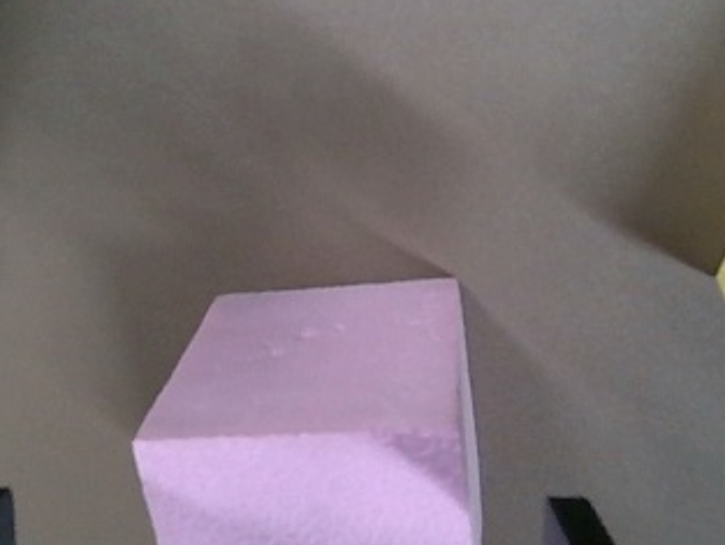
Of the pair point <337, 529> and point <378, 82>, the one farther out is point <378, 82>.
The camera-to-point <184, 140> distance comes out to twenty-one centimetres.
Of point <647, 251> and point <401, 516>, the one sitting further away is point <647, 251>.
